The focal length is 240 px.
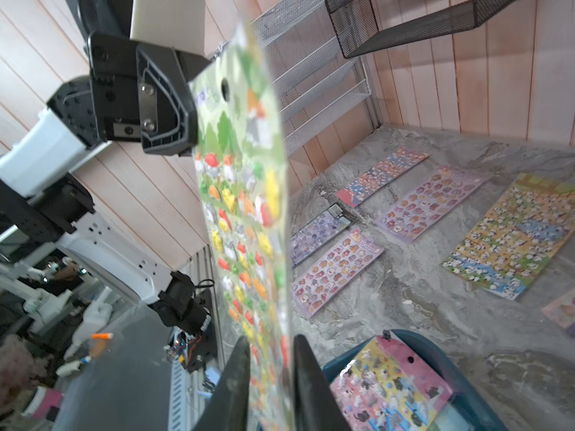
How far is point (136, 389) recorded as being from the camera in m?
0.552

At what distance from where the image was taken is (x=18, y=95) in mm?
508

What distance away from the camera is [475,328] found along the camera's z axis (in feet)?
1.089

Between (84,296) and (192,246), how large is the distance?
1.959ft

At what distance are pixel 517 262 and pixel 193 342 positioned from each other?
0.604 metres

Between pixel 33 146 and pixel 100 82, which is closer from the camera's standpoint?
pixel 100 82

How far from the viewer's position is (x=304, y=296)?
0.502 metres

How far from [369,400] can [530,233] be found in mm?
324

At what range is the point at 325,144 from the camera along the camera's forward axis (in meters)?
0.811

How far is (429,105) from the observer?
0.674 metres

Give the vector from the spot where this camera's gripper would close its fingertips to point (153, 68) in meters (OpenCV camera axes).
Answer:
(-0.075, -0.132, 0.043)

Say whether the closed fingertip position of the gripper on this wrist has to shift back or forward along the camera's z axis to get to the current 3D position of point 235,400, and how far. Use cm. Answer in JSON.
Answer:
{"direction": "back", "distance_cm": 3.6}

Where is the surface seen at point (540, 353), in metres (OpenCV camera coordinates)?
(0.281, 0.144, 0.289)

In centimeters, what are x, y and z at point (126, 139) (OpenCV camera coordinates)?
(-12.3, -5.4, 17.6)

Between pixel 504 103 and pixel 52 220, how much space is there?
33.74 inches

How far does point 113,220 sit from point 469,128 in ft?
3.277

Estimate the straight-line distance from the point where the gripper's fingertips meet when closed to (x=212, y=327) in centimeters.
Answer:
51.8

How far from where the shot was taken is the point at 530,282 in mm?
336

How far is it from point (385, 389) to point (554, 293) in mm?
236

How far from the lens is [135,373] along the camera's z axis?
0.590m

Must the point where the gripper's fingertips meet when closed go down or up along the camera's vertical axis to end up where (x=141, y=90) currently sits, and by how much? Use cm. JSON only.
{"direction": "up", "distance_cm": 12.5}

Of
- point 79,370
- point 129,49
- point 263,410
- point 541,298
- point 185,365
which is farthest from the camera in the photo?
point 79,370

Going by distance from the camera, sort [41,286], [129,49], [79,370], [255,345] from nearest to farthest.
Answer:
[255,345], [129,49], [79,370], [41,286]

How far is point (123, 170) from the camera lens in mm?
656

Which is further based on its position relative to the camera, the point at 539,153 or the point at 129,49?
the point at 539,153

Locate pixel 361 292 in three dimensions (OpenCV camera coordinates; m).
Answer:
(0.132, 0.129, 0.446)
